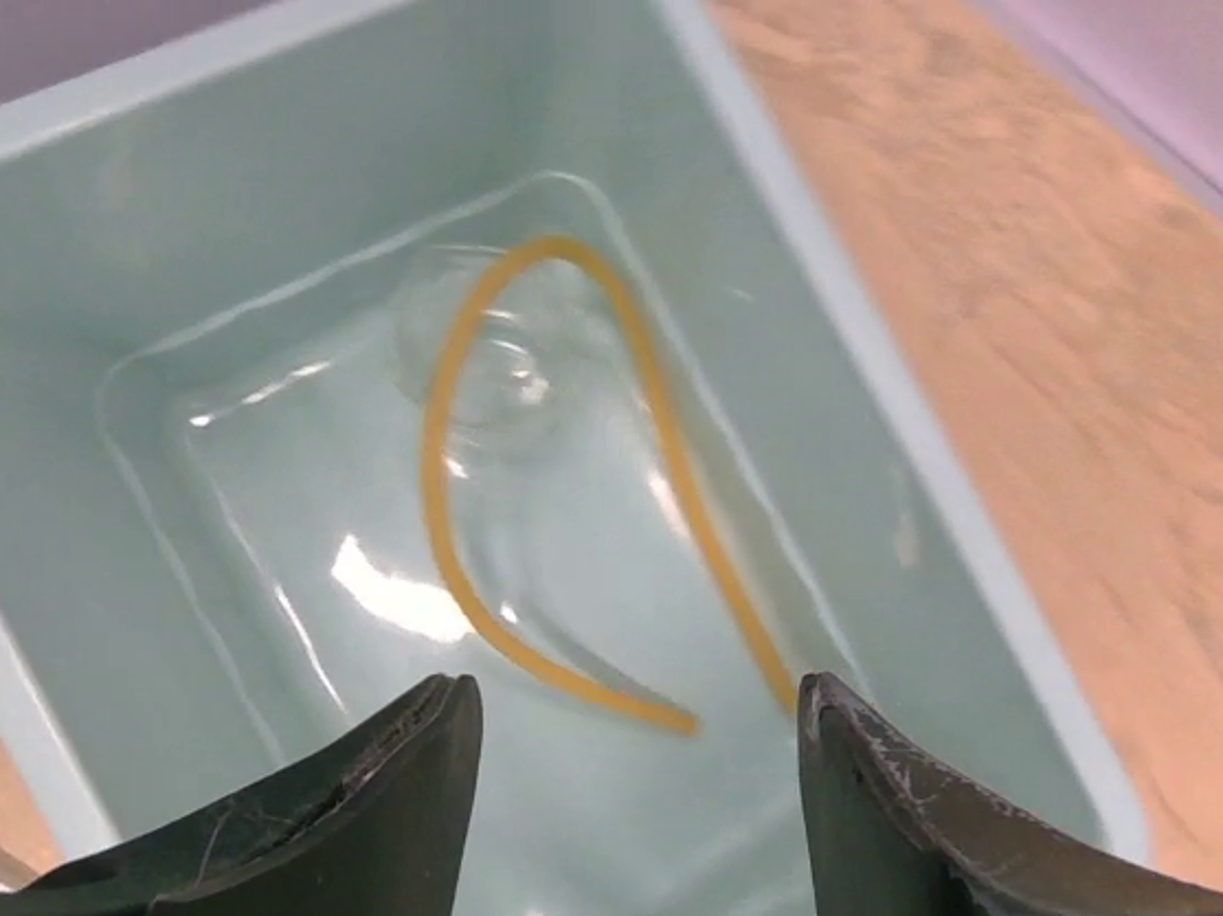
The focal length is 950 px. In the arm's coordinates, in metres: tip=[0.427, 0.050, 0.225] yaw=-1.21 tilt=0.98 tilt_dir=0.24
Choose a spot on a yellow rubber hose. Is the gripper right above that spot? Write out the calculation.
Yellow rubber hose: pixel (552, 247)
Spot straight below the gripper: (565, 680)
Offset right in the image ≈ -0.010 m
Offset up in the image ≈ 0.159 m
Image right, in the arm's axes = (cos(yaw), sin(yaw)) = (cos(-1.21), sin(-1.21)) = (0.353, -0.936)
Image up, in the arm's axes = (-sin(yaw), cos(yaw)) = (0.936, 0.353)
Move = offset right × image right + offset up × image up = -0.010 × (0.353, -0.936) + 0.159 × (0.936, 0.353) = (0.145, 0.065) m
New position = tip + move = (0.427, 0.050) + (0.145, 0.065) = (0.572, 0.115) m
Length of the move = √(0.145² + 0.065²) = 0.159 m
Lined up (within 0.02 m)? 0.159 ≥ 0.02, so no
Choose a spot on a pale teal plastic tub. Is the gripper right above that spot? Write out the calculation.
Pale teal plastic tub: pixel (86, 284)
Spot straight below the gripper: (565, 680)
Offset right in the image ≈ -0.135 m
Offset up in the image ≈ 0.105 m
Image right, in the arm's axes = (cos(yaw), sin(yaw)) = (cos(-1.21), sin(-1.21)) = (0.353, -0.936)
Image up, in the arm's axes = (-sin(yaw), cos(yaw)) = (0.936, 0.353)
Move = offset right × image right + offset up × image up = -0.135 × (0.353, -0.936) + 0.105 × (0.936, 0.353) = (0.051, 0.163) m
New position = tip + move = (0.427, 0.050) + (0.051, 0.163) = (0.478, 0.213) m
Length of the move = √(0.051² + 0.163²) = 0.171 m
Lined up (within 0.02 m)? 0.171 ≥ 0.02, so no
